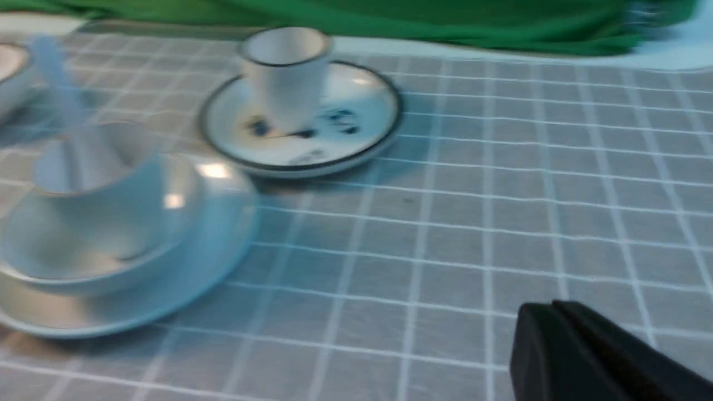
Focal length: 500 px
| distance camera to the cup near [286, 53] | 0.449 m |
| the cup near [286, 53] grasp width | 0.070 m |
